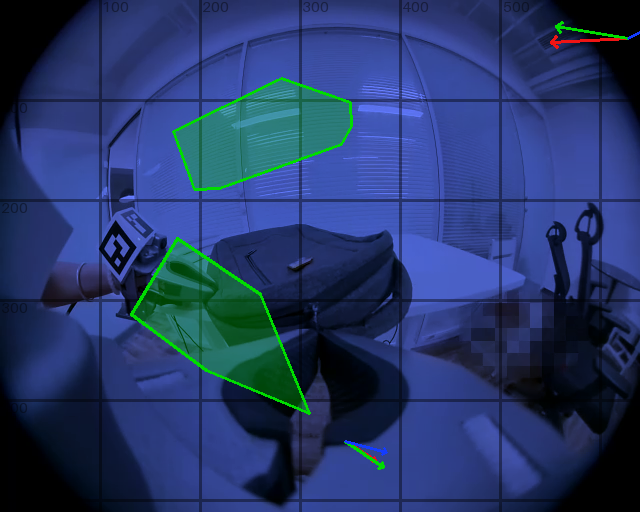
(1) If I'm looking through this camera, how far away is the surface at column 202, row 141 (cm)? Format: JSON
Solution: {"answer_cm": 65.0}
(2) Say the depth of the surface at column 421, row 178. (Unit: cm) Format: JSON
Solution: {"answer_cm": 68.9}
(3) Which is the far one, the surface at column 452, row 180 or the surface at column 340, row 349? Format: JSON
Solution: {"answer": "surface at column 452, row 180"}
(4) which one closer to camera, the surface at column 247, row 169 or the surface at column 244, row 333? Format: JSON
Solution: {"answer": "surface at column 244, row 333"}
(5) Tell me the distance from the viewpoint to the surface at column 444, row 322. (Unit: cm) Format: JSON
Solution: {"answer_cm": 97.2}
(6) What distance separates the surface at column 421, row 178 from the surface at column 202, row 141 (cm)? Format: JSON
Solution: {"answer_cm": 131.9}
